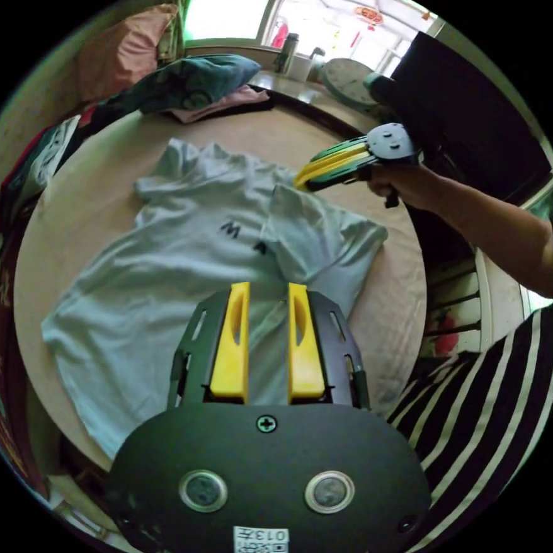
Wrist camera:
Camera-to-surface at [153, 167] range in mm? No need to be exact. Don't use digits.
two hundred thirty-two millimetres
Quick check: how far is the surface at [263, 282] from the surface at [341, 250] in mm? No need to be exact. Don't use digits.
one hundred thirty-one millimetres
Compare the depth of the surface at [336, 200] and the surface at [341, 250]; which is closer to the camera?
the surface at [341, 250]
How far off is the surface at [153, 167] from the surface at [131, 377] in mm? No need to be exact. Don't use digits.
three hundred twenty-four millimetres
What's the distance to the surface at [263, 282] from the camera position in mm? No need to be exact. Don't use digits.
two hundred fourteen millimetres
